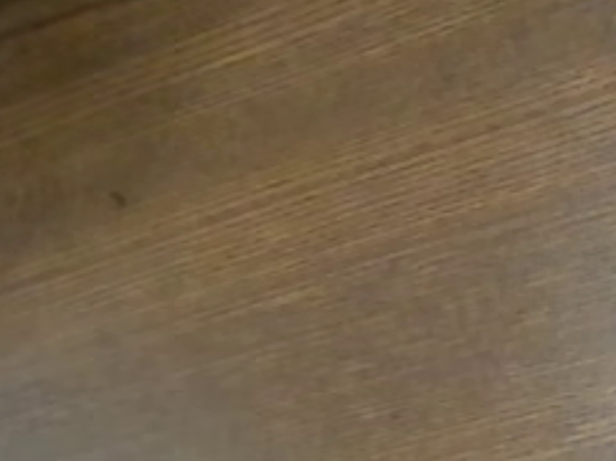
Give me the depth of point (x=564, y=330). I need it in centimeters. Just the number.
25.5
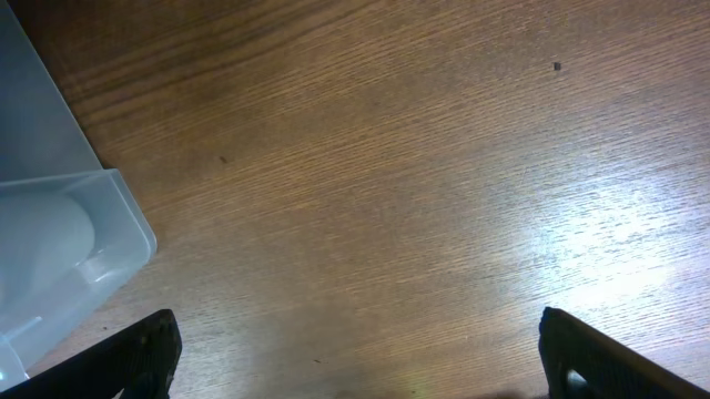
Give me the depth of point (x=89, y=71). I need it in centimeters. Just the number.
24.5
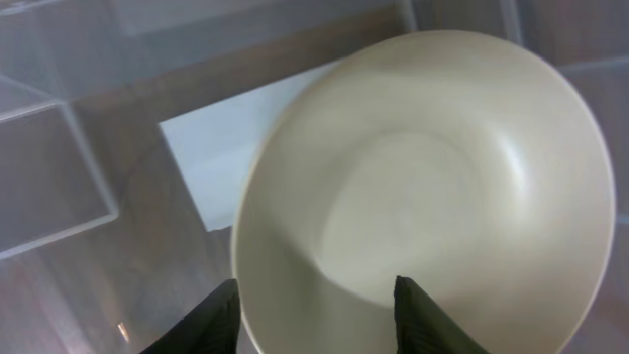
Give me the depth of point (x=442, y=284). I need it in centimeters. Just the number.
22.1
